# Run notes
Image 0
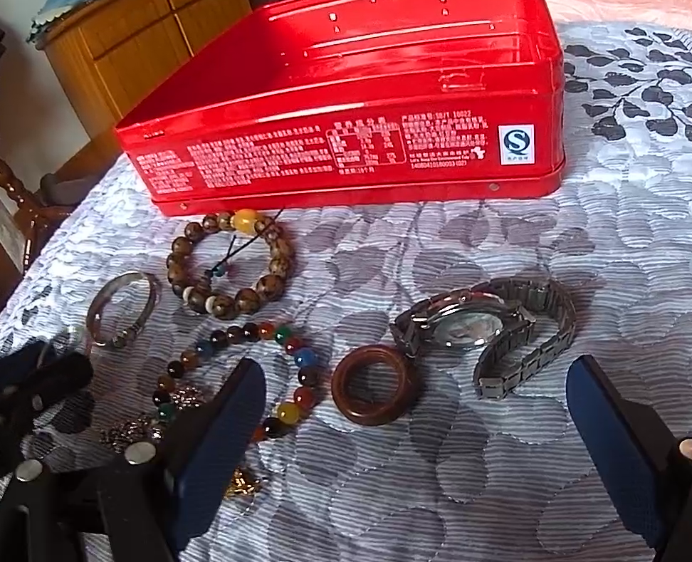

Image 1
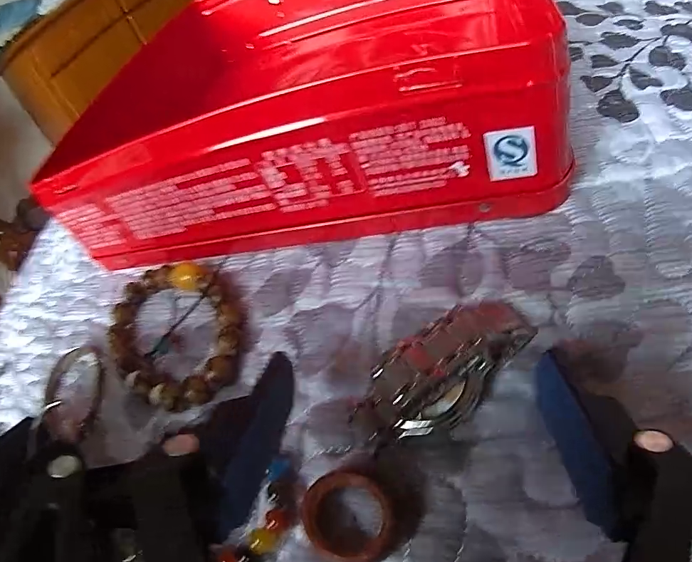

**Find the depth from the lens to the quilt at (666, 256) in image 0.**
Roughly 142 millimeters from the viewpoint.

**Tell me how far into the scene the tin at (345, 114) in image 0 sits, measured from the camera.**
I'd estimate 178 millimeters.

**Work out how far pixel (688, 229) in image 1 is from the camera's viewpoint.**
115 millimeters.

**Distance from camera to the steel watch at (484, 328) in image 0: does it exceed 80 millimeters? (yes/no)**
Yes

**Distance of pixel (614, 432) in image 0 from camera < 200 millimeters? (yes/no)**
Yes

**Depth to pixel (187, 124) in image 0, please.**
Maybe 203 millimeters.

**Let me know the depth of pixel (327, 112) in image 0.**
179 millimeters or so.

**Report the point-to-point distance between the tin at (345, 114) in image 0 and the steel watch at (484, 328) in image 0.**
It comes to 106 millimeters.

